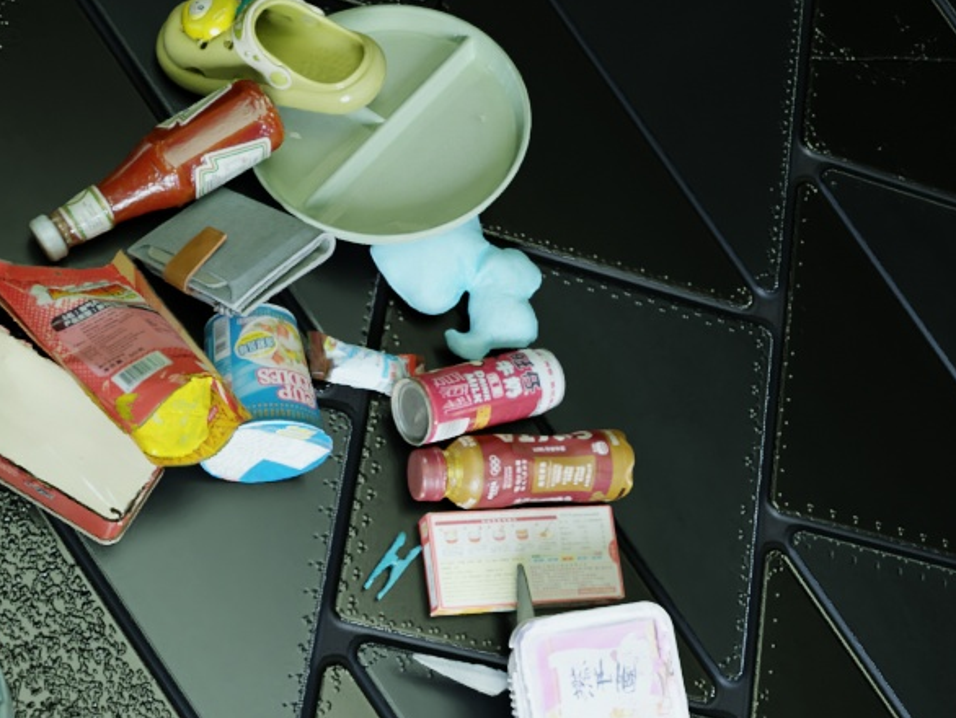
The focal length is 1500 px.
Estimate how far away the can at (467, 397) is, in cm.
117.3
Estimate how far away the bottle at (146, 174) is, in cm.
114.0
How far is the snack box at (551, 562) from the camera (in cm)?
117.3
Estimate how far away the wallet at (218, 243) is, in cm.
112.4
